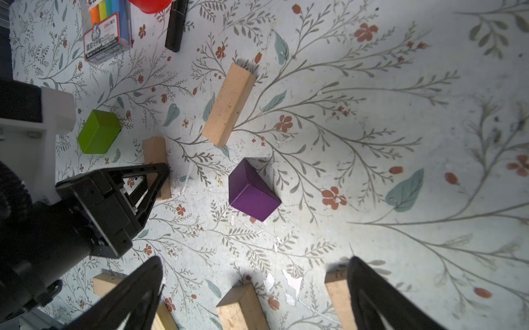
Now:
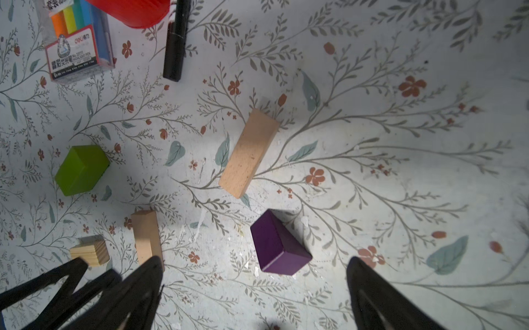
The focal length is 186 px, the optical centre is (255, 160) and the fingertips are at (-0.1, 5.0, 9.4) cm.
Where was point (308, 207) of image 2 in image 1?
[278, 153]
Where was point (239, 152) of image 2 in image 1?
[219, 102]
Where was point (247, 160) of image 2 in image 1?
[225, 109]
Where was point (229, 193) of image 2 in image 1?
[213, 146]
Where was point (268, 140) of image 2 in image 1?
[244, 91]
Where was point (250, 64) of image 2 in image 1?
[233, 31]
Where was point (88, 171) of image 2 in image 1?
[102, 133]
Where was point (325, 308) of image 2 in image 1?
[292, 254]
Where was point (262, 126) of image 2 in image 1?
[239, 77]
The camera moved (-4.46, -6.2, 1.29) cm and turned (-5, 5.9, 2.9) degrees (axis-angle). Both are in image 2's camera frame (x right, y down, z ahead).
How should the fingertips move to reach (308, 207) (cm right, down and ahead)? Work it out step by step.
In image 1: (278, 153)
Lens distortion: small
With the camera's turn undone = (278, 153) rotated by (5, -5.9, -2.9) degrees = (258, 136)
Disparity in y = 136 - 207 = -71 px
Pixels from centre = 136 - 160 = -24 px
Depth = (focal length * move down - pixels from centre * move ahead) / disparity = (186 * (-6.2) - (-24) * 1.29) / (-71) = (-1153.2 - (-30.96)) / (-71) = -1122.24 / (-71) = 15.8 cm
Right of the camera: about 4.5 cm
Down from the camera: about 3.7 cm
Offset = (right, down, depth) - fingertips = (4.5, 3.7, 15.8) - (-0.1, 5.0, 9.4) = (4.6, -1.3, 6.4) cm
Is that point where the fingertips would close? no
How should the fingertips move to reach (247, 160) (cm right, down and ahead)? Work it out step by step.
In image 1: (225, 109)
Lens distortion: small
With the camera's turn undone = (225, 109) rotated by (5, -5.9, -2.9) degrees = (201, 92)
Disparity in y = 92 - 160 = -68 px
Pixels from centre = 92 - 160 = -68 px
Depth = (focal length * move down - pixels from centre * move ahead) / disparity = (186 * (-6.2) - (-68) * 1.29) / (-68) = (-1153.2 - (-87.72)) / (-68) = -1065.48 / (-68) = 15.7 cm
Right of the camera = (x - centre x) * depth / focal length = (247 - 255) * 15.7 / 186 = -0.7 cm
Down from the camera = (y - centre y) * depth / focal length = (160 - 160) * 15.7 / 186 = 0.0 cm
Offset = (right, down, depth) - fingertips = (-0.7, 0.0, 15.7) - (-0.1, 5.0, 9.4) = (-0.6, -5.0, 6.3) cm
Is that point where the fingertips would close? no
